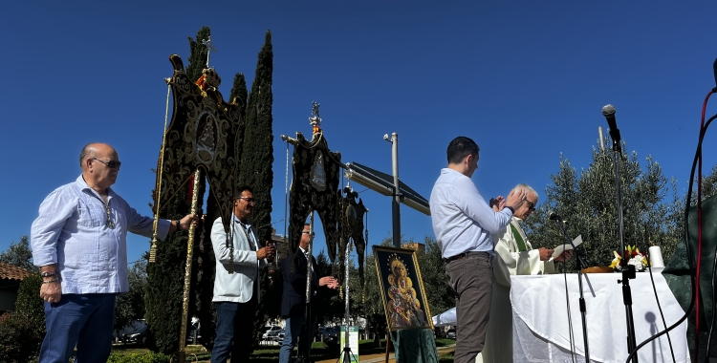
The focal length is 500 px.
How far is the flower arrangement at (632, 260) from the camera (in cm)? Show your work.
Edges: (608, 265), (648, 265)
Real size parallel to the image plane ≈ 37.9 cm
Size in the image = 648 - 608 = 40 px
Distance = focal length * real size / size in the image = 500 * 37.9 / 40 = 473.8 cm
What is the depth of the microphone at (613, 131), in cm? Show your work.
Edges: (607, 104), (616, 151)
Real size parallel to the image plane ≈ 29.9 cm
Size in the image = sqrt((616 - 607)^2 + (151 - 104)^2) = 48 px
Distance = focal length * real size / size in the image = 500 * 29.9 / 48 = 311.5 cm
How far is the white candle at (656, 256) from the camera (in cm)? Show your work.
Edges: (653, 245), (658, 267)
Real size parallel to the image plane ≈ 21.6 cm
Size in the image = sqrt((658 - 653)^2 + (267 - 245)^2) = 23 px
Distance = focal length * real size / size in the image = 500 * 21.6 / 23 = 469.6 cm
